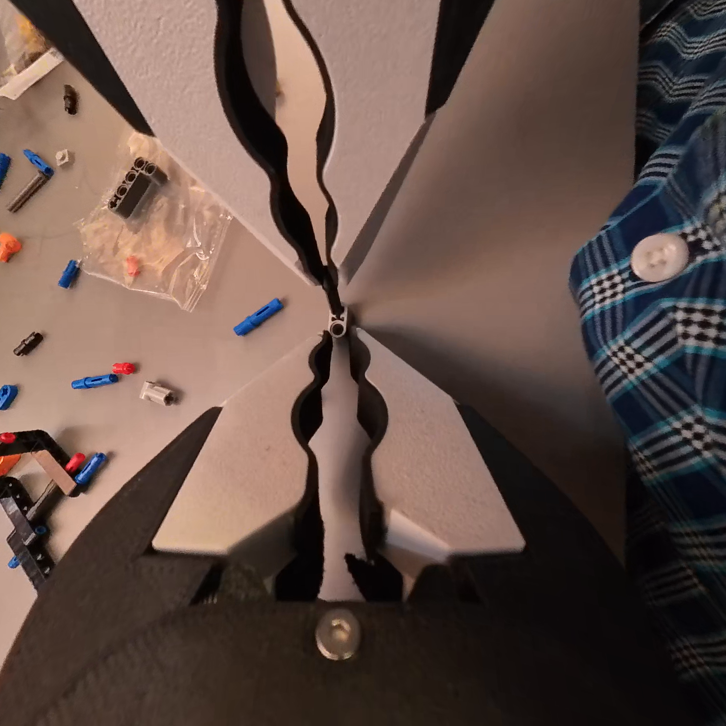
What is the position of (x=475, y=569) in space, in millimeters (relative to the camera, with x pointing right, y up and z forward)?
(18, -33, 61)

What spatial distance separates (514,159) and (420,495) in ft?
0.454

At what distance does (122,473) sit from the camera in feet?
0.556

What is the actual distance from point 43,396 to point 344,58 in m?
0.217

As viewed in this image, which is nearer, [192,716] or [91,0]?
[192,716]

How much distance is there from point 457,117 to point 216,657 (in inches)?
7.36

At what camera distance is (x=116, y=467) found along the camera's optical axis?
171 mm

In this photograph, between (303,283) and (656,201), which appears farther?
(303,283)

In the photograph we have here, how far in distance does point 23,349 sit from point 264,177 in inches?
7.57

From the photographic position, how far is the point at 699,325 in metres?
0.072

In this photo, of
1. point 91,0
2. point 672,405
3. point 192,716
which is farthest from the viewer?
point 672,405

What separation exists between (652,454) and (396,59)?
0.098 m

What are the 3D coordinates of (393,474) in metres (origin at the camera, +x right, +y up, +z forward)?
(0.006, -0.023, 0.076)

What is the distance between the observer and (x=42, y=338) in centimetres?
19.4

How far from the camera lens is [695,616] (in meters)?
0.126

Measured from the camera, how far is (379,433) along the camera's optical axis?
0.087 meters

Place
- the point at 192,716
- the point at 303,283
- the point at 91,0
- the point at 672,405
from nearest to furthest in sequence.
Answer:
the point at 192,716 → the point at 91,0 → the point at 672,405 → the point at 303,283

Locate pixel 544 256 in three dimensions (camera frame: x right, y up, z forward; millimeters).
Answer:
(66, 39, 143)

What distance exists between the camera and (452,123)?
0.159m

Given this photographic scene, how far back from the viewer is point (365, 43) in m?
0.066

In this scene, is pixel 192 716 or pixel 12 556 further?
pixel 12 556

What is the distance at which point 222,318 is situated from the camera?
0.559ft

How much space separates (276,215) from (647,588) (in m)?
0.174
